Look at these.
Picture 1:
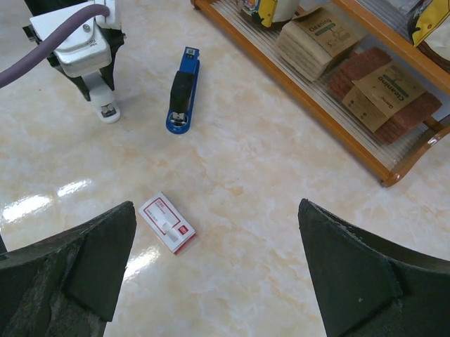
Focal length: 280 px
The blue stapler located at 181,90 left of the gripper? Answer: yes
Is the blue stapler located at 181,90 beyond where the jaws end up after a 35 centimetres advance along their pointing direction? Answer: no
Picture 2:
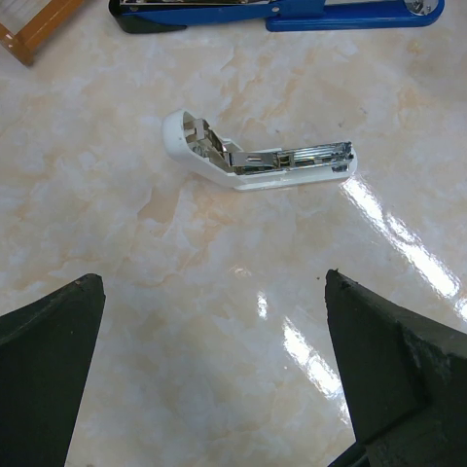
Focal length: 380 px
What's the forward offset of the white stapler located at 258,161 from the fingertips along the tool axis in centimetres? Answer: About 14.6 centimetres, forward only.
